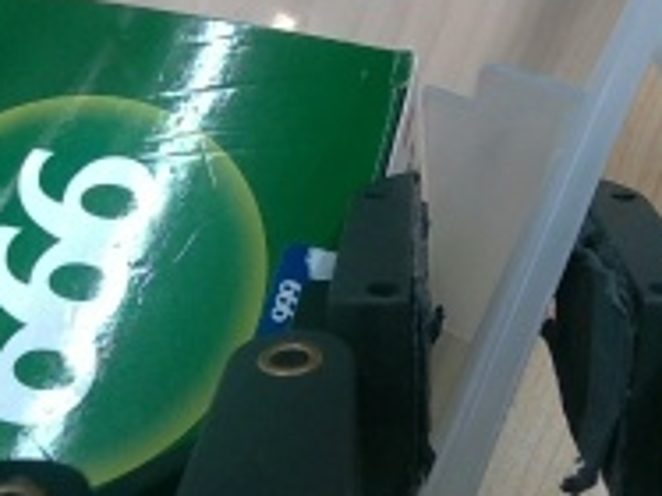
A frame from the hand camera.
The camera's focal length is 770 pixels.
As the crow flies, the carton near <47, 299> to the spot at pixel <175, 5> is 14.1 cm.
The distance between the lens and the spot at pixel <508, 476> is 16.1 cm.
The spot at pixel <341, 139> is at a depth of 11.0 cm.
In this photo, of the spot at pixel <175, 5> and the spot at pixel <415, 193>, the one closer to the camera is the spot at pixel <415, 193>.
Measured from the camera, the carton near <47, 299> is 10.4 cm away.
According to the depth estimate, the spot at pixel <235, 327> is 10.1 cm from the camera.
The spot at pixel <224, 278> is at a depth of 10.3 cm.
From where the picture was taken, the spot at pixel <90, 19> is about 12.1 cm away.
